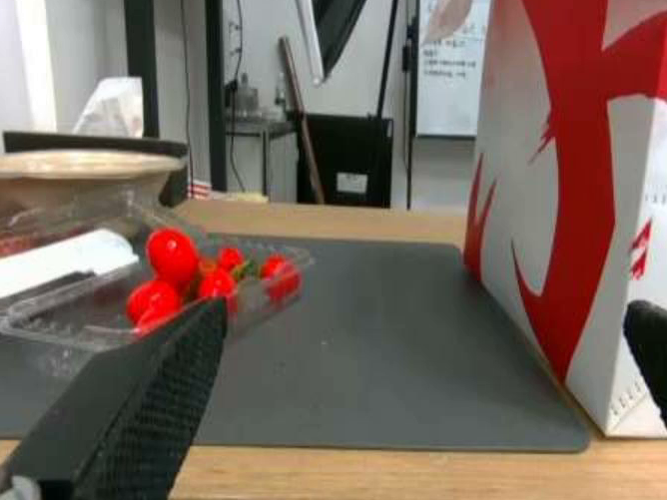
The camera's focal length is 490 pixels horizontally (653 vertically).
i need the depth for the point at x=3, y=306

Approx. 0.331 meters.

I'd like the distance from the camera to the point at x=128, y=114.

Approx. 0.794 meters.

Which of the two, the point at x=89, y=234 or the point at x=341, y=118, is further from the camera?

The point at x=341, y=118.

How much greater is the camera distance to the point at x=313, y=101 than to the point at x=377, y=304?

Approx. 2.458 meters.

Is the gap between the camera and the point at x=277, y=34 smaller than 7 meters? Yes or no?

Yes.

